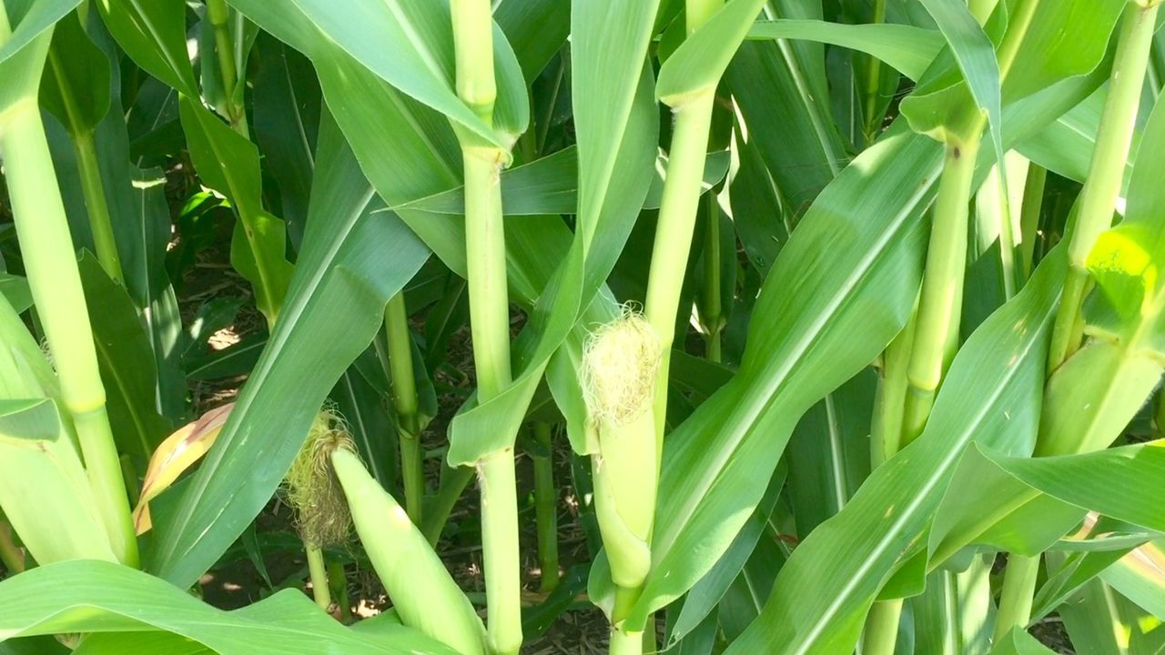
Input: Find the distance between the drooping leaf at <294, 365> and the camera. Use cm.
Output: 140.3 cm.
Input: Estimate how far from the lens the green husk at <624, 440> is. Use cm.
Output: 126.4 cm.
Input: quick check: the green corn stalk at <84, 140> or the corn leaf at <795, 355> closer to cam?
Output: The corn leaf.
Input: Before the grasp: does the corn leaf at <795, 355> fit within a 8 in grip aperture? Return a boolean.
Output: True
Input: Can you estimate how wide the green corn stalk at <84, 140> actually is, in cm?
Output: 2.3 cm.
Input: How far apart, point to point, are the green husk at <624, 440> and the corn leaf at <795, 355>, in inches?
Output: 8.5 in.
